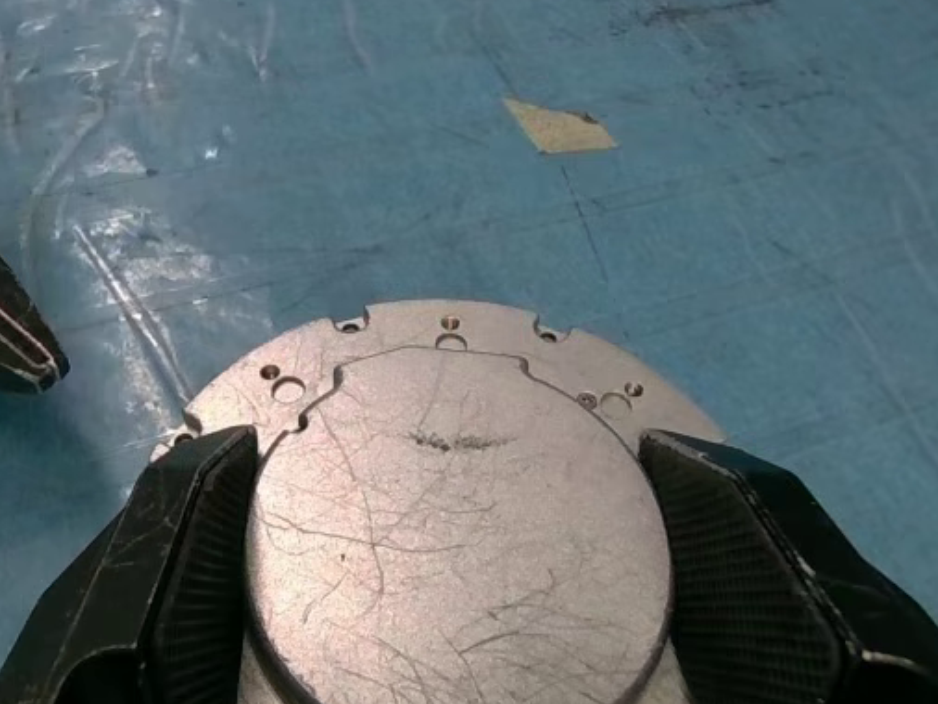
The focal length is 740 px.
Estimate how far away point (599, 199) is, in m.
0.193
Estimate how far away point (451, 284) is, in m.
0.176
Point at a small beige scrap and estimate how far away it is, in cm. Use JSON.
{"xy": [553, 130], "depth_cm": 20.8}
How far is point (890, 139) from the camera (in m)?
0.212
